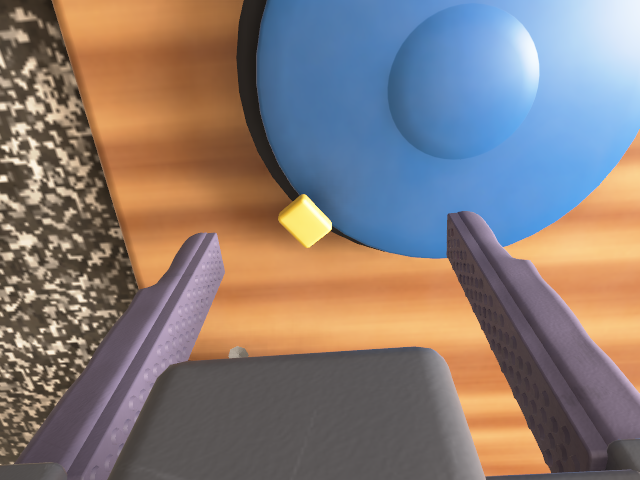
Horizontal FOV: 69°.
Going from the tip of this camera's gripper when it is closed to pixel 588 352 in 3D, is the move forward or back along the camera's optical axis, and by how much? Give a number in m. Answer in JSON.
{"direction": "back", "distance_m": 0.077}

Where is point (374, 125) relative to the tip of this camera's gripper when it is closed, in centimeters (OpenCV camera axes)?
(1.9, -5.0, 2.8)

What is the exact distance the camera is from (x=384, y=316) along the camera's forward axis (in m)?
0.286

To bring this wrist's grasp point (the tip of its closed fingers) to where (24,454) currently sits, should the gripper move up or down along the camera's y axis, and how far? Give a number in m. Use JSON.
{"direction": "down", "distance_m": 0.037}

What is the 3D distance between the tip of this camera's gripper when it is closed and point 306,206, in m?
0.036

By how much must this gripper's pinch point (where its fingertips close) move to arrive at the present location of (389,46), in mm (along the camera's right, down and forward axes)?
(23, -77, 14)

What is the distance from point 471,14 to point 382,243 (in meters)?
0.105

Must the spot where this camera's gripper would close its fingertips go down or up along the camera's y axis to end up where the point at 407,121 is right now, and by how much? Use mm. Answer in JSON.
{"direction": "up", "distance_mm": 50}

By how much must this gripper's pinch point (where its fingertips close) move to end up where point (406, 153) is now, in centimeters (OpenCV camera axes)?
(3.3, -3.9, 3.3)

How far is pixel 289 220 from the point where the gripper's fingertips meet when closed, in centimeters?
4.0

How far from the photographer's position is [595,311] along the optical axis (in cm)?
28.1

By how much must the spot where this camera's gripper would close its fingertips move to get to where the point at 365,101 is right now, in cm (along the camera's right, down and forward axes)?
(1.4, -5.8, 2.4)

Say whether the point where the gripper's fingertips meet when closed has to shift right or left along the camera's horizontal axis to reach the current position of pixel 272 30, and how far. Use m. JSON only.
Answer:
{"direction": "left", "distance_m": 0.023}

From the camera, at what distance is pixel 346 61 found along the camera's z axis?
0.187 meters

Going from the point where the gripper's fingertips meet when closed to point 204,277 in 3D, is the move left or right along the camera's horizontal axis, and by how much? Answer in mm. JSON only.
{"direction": "left", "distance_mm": 41}

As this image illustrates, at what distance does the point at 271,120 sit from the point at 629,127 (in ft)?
0.508

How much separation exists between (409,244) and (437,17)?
101 millimetres

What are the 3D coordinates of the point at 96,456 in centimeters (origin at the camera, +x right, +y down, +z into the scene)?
(-3.9, 3.8, 8.2)

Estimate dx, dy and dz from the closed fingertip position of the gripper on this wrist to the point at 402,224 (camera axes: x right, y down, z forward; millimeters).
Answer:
(35, -9, 53)

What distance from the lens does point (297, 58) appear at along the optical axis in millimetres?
190
